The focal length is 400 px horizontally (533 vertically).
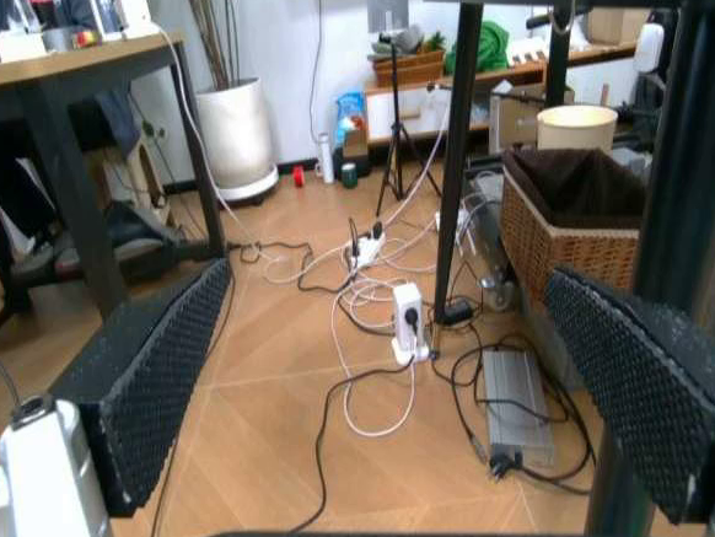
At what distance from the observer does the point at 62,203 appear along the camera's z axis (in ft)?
2.66

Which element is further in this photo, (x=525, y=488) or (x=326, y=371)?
(x=326, y=371)

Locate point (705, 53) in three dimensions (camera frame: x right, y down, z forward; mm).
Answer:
(207, -96, 237)

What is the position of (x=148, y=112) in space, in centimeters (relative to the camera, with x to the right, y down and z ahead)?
(-128.0, -71.6, 242.5)

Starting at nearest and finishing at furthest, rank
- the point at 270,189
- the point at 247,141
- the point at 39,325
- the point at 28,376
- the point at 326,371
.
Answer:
the point at 326,371 < the point at 28,376 < the point at 39,325 < the point at 247,141 < the point at 270,189

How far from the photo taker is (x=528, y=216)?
105.1cm

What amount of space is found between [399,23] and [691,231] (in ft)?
5.80

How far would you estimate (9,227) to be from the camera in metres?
1.62

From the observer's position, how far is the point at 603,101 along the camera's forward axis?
2.28m

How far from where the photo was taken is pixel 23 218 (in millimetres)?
1518

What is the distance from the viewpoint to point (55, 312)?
5.392 ft

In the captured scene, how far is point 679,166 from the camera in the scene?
0.856 feet

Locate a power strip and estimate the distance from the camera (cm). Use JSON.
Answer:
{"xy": [407, 323], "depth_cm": 111.3}

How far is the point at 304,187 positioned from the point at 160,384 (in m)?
2.32

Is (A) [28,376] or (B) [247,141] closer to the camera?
(A) [28,376]

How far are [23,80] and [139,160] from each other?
1.15m

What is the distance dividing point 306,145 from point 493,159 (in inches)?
45.64

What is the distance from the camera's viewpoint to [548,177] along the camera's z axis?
4.116 ft
